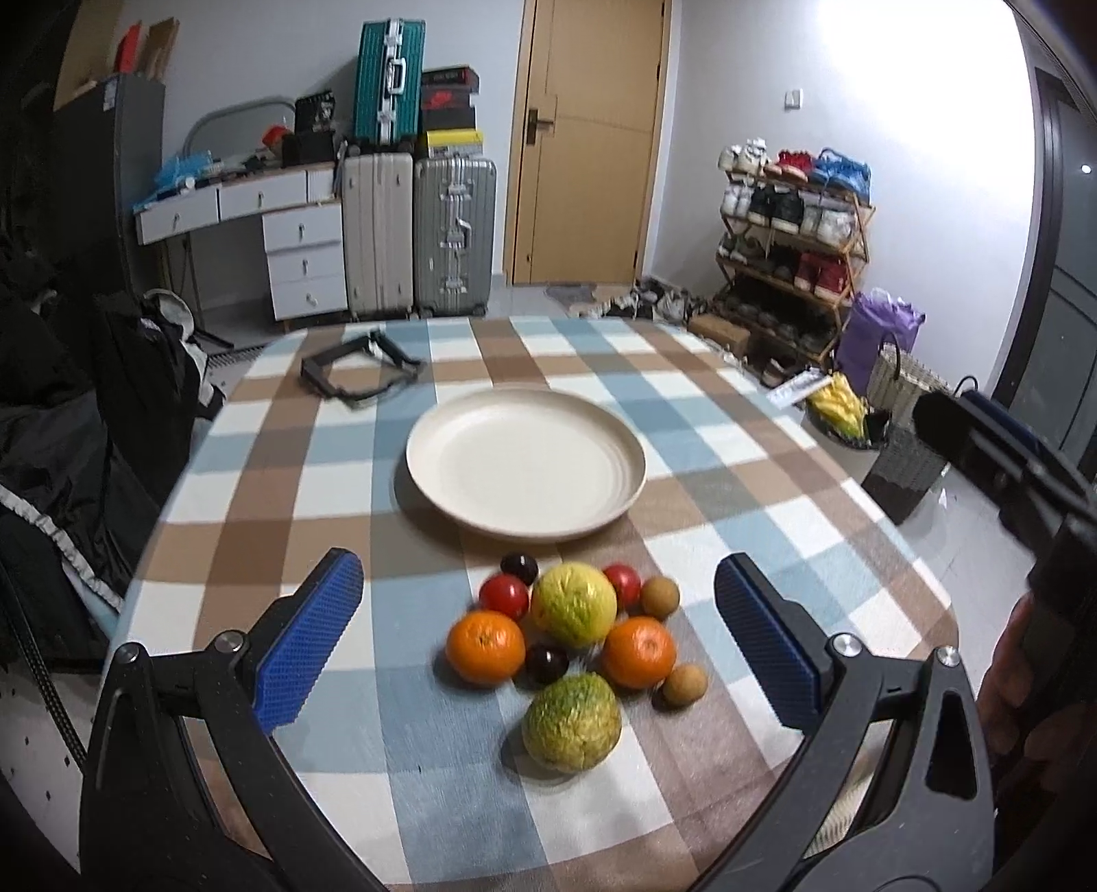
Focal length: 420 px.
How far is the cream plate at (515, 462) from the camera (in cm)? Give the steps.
Physical size ≈ 19.5 cm
Opposite edges: (407, 453), (645, 474)
Size in pixels = √((645 − 407)² + (474 − 453)²) = 239 px
Distance from the camera = focal length × physical size / size in pixels = 420 × 19.5 / 239 = 34.3 cm
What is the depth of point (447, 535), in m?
0.293
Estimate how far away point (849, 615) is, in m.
0.239
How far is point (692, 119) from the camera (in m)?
1.913
